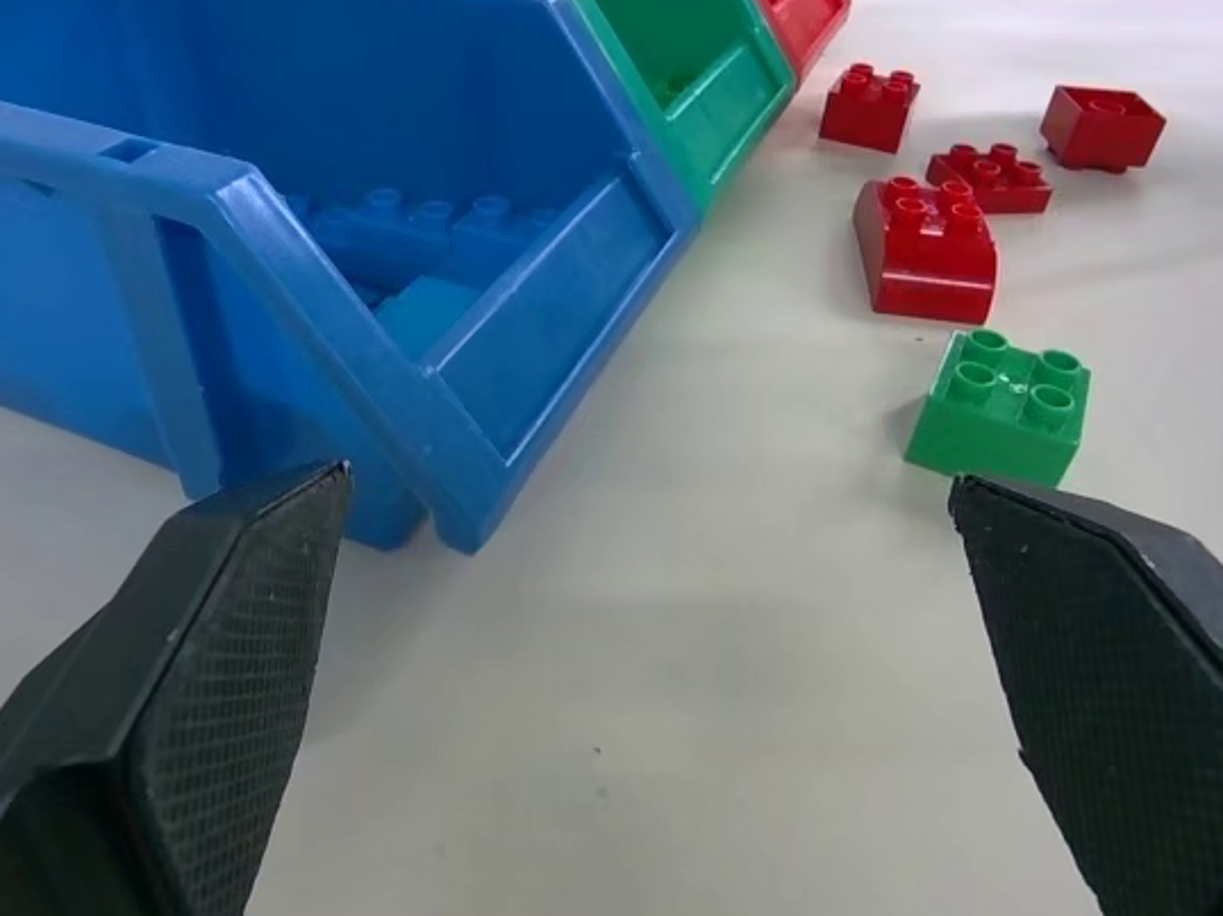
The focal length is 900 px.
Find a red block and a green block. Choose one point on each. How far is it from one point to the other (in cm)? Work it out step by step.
Red block: at (1099, 130), depth: about 33.5 cm
Green block: at (1003, 414), depth: about 19.4 cm
Gap across the image: about 15.4 cm
Depth gap = 33.5 - 19.4 = 14.1 cm
Total distance = sqrt(gap across the image^2 + depth gap^2) = sqrt(15.4^2 + 14.1^2) = 20.9 cm
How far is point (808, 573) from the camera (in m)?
0.182
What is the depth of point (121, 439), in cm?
19.2
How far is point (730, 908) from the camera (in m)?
0.128
